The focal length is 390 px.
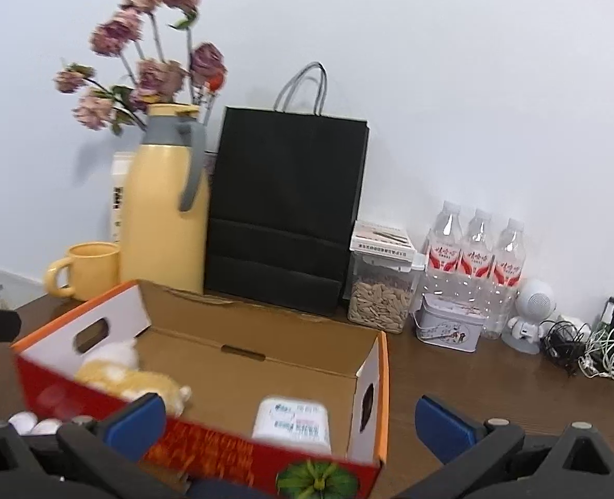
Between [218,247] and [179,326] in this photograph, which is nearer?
[179,326]

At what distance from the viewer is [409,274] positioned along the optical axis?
0.587 meters

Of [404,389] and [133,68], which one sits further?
[133,68]

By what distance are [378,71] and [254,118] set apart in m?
0.249

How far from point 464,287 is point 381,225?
0.630 ft

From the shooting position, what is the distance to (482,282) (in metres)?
0.642

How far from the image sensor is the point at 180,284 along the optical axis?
570 mm

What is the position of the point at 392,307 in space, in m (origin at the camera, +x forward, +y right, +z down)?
(0.608, 0.138, 0.091)

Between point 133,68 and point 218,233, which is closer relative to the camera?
point 218,233

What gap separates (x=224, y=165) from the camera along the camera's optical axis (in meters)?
0.656

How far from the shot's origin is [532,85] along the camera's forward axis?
1.970 ft

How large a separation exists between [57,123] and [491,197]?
1044 mm

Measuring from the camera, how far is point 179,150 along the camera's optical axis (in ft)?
1.740

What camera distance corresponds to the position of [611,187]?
1.947 feet

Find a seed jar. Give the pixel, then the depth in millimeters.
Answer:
[382,290], 608 millimeters

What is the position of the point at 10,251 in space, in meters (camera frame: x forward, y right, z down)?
(0.956, -0.929, -0.031)

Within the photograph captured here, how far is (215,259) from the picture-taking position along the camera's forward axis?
0.680 metres

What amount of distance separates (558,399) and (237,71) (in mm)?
820
